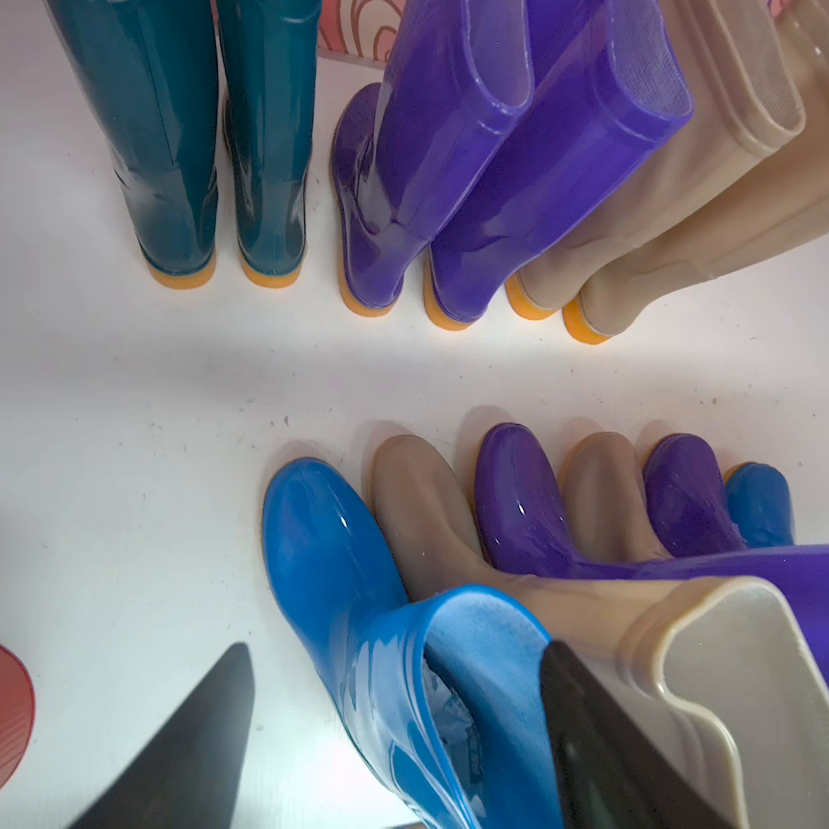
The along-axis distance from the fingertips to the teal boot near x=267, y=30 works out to 19.1cm.
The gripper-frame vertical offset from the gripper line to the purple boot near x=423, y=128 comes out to 10.1cm up.
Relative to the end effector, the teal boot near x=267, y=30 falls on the left.
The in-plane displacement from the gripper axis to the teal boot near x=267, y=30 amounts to 5.7cm left and 13.5cm up.
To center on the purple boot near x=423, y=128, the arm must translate right.
